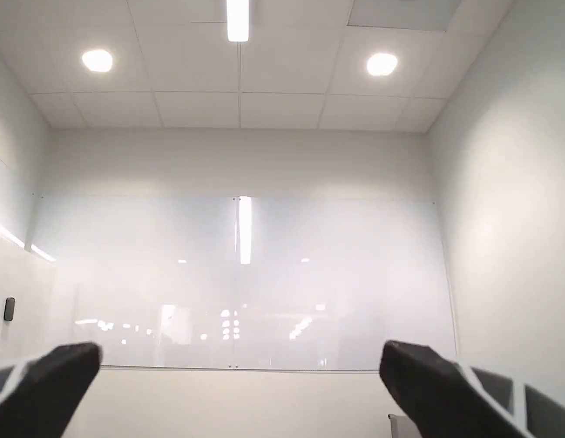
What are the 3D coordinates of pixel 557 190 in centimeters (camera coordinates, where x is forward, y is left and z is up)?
(194.6, -128.9, 13.8)

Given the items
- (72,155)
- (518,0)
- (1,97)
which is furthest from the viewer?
(72,155)

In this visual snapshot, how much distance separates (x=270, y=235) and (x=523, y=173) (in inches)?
64.37

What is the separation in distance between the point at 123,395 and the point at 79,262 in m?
0.99

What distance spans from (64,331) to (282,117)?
222.3 centimetres

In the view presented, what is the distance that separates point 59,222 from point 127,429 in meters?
1.56

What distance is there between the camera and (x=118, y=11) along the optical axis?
2.28m

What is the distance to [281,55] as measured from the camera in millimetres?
2667

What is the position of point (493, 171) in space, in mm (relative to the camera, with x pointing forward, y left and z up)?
(2502, -1245, 284)

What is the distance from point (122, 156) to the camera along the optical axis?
3.23 meters

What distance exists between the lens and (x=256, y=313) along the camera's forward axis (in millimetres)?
2855

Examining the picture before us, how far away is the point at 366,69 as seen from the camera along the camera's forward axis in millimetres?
2800

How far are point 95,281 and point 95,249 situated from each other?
0.24 metres

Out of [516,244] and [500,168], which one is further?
[500,168]

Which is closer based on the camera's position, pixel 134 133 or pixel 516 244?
pixel 516 244

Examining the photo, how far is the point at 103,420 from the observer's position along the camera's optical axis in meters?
2.51

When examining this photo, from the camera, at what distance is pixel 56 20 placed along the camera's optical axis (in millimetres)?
2284

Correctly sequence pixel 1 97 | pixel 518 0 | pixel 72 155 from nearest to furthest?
pixel 518 0, pixel 1 97, pixel 72 155

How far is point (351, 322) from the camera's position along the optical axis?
9.466 ft

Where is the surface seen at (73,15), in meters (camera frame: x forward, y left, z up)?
(2.259, 1.181, 1.180)

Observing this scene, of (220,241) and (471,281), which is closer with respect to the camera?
(471,281)

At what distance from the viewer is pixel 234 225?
308.3 cm

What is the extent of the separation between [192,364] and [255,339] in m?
0.45
